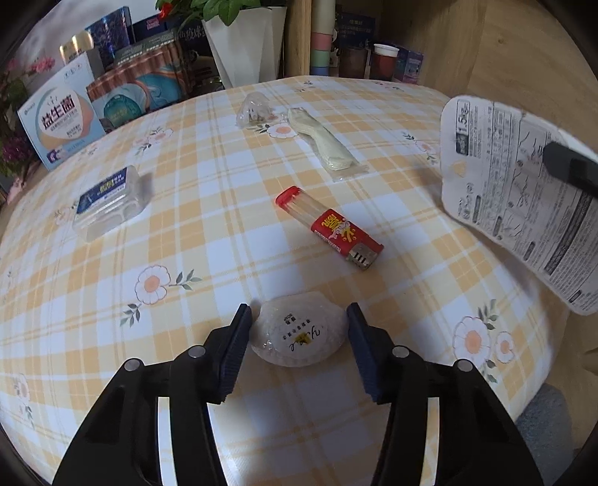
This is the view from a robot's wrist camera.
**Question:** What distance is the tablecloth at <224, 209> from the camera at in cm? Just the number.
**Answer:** 17.2

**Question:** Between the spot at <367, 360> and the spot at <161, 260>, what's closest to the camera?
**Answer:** spot at <367, 360>

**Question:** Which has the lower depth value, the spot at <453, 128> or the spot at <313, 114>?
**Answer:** spot at <453, 128>

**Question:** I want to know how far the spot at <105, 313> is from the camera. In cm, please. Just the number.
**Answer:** 12.2

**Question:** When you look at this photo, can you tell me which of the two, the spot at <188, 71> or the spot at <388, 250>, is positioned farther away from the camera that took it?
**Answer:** spot at <188, 71>

